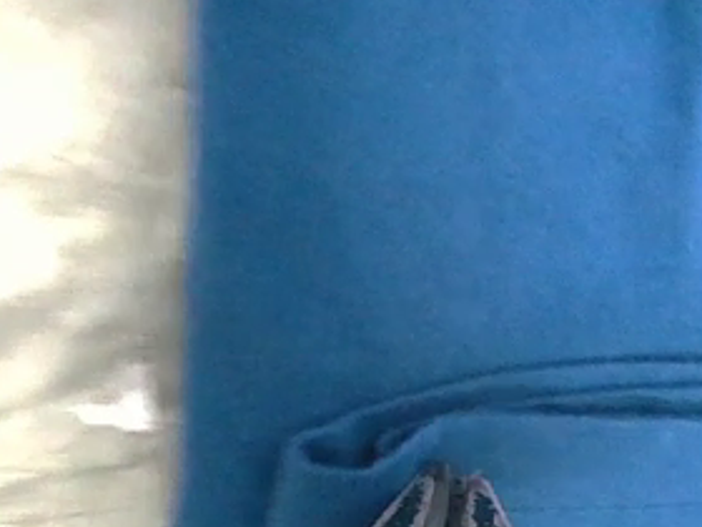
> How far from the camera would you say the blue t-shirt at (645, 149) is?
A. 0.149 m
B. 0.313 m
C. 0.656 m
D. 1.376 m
A
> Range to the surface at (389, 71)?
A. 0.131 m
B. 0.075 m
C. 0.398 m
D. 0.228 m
A
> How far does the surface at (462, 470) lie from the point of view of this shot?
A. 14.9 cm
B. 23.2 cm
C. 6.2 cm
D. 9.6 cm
A
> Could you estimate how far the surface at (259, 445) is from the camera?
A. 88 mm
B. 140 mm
B
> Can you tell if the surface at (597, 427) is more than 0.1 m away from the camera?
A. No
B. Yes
B
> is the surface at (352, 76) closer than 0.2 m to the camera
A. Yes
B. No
A
